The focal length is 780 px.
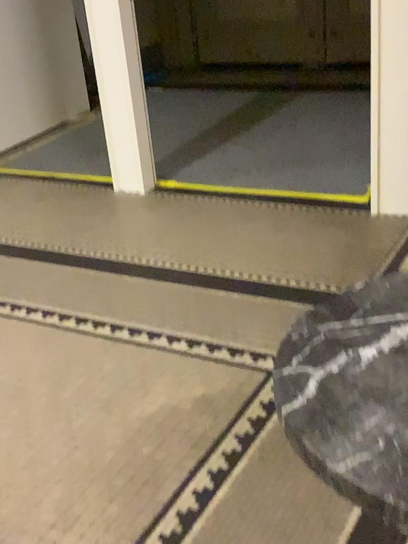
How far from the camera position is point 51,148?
4.90 metres

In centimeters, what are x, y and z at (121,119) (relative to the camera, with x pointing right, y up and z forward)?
(-42, 77, 389)

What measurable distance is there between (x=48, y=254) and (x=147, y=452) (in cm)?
146

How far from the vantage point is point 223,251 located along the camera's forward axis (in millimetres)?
3222

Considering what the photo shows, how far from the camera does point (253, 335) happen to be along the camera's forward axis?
2590 millimetres

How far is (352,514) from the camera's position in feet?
6.06

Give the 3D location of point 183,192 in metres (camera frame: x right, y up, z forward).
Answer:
(-0.10, 0.40, 3.87)

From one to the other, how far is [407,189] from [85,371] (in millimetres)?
1643

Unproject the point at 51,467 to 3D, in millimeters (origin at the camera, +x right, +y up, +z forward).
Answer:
(-409, -524, 2080)

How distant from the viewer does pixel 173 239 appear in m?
3.37

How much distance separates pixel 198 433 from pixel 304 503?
399mm

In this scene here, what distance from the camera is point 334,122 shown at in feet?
15.4

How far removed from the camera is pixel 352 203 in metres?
3.50

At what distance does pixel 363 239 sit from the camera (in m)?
3.16

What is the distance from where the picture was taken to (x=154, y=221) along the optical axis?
11.7 feet
